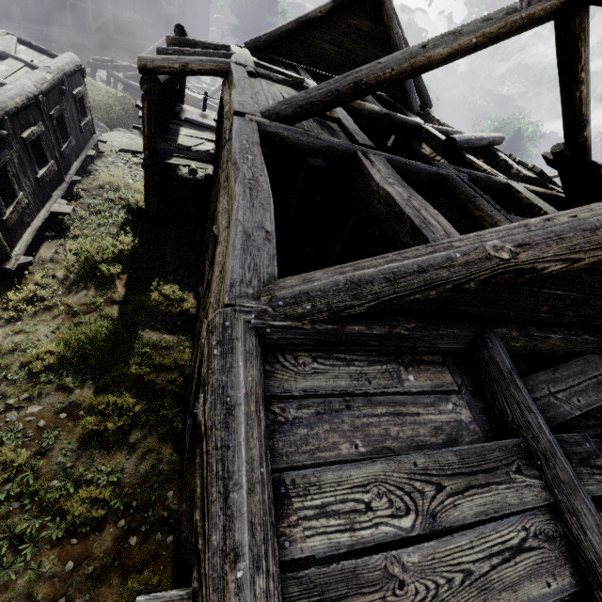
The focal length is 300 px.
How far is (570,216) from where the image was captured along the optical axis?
202 centimetres

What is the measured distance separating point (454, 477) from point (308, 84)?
1144cm

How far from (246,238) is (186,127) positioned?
12629 millimetres

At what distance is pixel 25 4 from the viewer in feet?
98.3

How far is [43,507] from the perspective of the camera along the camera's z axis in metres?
5.12

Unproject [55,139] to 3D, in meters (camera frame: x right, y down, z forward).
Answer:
(-8.29, -5.44, 10.15)

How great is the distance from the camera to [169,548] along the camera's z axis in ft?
17.1

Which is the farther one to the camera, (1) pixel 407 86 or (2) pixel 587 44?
(1) pixel 407 86

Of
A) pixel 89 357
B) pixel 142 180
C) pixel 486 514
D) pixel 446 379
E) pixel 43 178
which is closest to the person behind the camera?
pixel 486 514

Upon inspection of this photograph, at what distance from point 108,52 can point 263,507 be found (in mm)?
50618

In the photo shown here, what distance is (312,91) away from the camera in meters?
5.12

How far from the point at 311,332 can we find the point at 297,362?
235 millimetres

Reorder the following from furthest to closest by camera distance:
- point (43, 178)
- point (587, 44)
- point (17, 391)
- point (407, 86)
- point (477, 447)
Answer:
point (407, 86)
point (43, 178)
point (17, 391)
point (587, 44)
point (477, 447)

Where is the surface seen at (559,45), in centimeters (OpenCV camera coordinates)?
(451, -446, 526)

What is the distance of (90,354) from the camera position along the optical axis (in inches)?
278

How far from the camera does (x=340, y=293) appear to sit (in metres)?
2.09

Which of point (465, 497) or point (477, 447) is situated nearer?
point (465, 497)

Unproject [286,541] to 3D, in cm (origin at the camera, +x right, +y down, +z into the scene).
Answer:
(-7, 123, 155)

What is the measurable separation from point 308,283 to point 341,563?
62.9 inches

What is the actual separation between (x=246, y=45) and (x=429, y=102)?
8423mm

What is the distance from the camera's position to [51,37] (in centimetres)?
3088

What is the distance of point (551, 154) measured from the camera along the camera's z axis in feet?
24.0

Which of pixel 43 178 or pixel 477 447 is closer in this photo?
pixel 477 447
